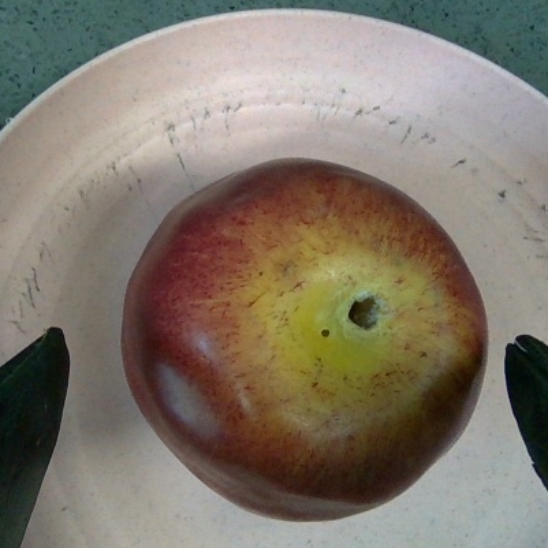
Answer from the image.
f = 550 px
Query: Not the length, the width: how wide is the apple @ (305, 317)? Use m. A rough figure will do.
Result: 0.07 meters
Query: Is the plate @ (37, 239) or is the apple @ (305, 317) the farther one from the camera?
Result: the plate
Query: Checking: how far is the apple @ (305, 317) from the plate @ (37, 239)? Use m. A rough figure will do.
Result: 0.10 meters
